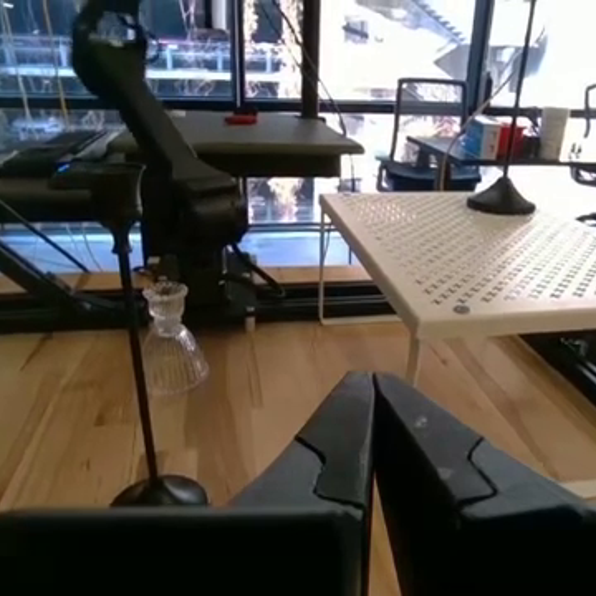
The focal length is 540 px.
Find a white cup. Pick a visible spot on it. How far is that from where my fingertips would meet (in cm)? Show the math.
Where the fingertips would meet: pixel (379, 389), depth ~ 10.9 cm
White cup: pixel (555, 115), depth ~ 223.2 cm
Forward = object depth - fingertip depth = 223.2 - 10.9 = 212.3 cm
Right of the fingertips ~ 94.4 cm
Down from the fingertips ~ -78.7 cm
Total distance = sqrt(forward**2 + right**2 + down**2) = sqrt(212.3**2 + 94.4**2 + (-78.7)**2) = 245.3 cm
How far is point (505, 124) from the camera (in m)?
2.202
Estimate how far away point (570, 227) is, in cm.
49.2
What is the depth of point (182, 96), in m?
3.195
